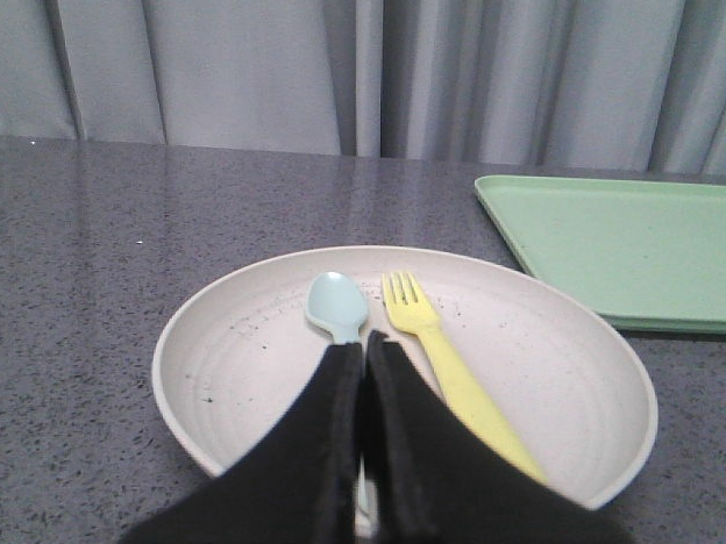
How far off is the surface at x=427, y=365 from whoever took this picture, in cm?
27.2 cm
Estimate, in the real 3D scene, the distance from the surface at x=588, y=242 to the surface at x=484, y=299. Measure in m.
0.154 m
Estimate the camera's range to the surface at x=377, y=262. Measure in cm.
33.5 cm
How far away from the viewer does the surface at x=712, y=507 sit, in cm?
21.0 cm
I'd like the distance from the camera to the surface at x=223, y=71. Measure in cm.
60.3 cm
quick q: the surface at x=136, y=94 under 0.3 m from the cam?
No
